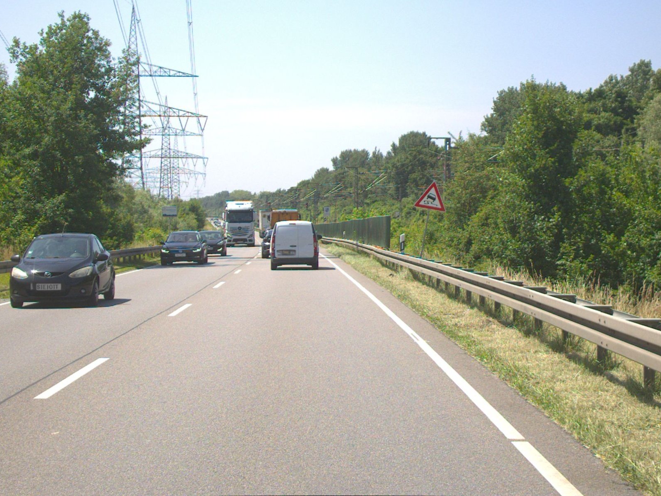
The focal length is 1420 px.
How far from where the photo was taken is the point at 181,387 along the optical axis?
1314 centimetres

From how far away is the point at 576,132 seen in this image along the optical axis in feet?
129

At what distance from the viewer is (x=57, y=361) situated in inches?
619

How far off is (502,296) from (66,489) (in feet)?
40.8

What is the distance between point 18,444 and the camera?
9.69 meters

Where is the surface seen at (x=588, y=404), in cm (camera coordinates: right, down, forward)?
(207, 125, 1141)

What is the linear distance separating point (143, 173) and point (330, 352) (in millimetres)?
45805

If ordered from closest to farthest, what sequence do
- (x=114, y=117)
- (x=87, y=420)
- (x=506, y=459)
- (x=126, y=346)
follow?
(x=506, y=459) → (x=87, y=420) → (x=126, y=346) → (x=114, y=117)

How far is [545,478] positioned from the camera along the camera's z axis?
8.44 meters

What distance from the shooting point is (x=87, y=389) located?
42.7 ft

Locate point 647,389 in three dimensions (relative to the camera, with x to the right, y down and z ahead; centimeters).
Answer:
(270, 120, 1208)

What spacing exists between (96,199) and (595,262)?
3201 cm

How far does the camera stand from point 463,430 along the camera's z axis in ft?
33.8

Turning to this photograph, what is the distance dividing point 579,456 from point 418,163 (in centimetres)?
2772

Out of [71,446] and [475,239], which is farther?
[475,239]

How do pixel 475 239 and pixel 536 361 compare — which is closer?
pixel 536 361

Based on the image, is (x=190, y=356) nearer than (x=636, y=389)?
No

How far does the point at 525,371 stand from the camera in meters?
13.4

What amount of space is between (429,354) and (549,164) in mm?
22868

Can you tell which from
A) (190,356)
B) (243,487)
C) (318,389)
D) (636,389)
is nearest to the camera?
(243,487)

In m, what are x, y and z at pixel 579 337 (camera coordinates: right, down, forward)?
(2.80, 0.99, 15.94)

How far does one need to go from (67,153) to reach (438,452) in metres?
49.7

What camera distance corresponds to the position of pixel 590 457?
920 centimetres
